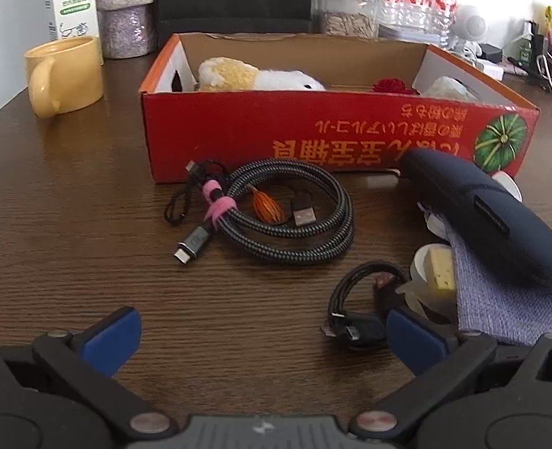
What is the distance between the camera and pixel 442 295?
0.18m

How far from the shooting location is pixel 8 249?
0.707 ft

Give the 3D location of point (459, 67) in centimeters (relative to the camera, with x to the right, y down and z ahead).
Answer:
(21.5, -18.2, 38.9)

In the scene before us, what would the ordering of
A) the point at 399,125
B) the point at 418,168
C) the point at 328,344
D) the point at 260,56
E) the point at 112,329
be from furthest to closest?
the point at 260,56 > the point at 399,125 > the point at 418,168 > the point at 328,344 > the point at 112,329

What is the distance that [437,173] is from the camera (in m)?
0.23

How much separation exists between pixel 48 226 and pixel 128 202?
0.06m

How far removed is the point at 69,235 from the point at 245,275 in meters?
0.12

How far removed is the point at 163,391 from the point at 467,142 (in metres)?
0.28

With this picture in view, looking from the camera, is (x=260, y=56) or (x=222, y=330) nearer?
(x=222, y=330)

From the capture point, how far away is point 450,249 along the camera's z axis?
0.20 meters

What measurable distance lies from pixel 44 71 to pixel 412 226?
38.2 cm

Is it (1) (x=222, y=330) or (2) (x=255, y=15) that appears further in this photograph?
(2) (x=255, y=15)

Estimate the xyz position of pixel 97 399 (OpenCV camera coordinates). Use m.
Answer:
(-0.034, 0.034, 0.064)

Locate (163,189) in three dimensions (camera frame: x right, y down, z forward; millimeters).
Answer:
(-82, -25, 275)

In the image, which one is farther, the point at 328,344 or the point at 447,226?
the point at 447,226

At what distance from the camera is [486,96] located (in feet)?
1.13

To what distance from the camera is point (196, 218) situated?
0.817ft

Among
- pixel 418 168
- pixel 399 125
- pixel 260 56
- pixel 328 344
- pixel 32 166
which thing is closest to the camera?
pixel 328 344

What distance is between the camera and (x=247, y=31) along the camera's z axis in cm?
58.9

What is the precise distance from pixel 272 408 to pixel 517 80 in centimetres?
82.8

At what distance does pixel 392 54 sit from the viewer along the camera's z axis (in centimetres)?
45.2

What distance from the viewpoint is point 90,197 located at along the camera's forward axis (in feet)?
0.87

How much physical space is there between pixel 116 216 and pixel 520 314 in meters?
0.25
